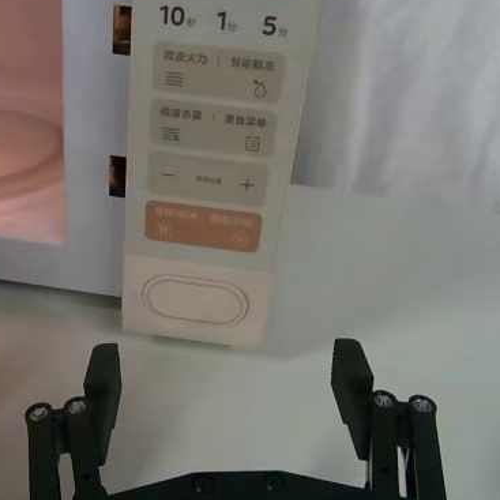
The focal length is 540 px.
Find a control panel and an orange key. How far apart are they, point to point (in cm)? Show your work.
Control panel: at (222, 94), depth ≈ 24.4 cm
Orange key: at (195, 229), depth ≈ 27.4 cm
Gap in the image plane ≈ 6.5 cm
Depth gap = 27.4 − 24.4 = 3.0 cm
Straight-line distance = √(gap in the image plane² + depth gap²) = √(6.5² + 3.0²) = 7.2 cm
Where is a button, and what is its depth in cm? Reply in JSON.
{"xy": [195, 300], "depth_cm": 29.2}
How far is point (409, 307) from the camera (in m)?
0.375
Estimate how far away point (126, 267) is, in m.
0.289
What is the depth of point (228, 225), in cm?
27.1
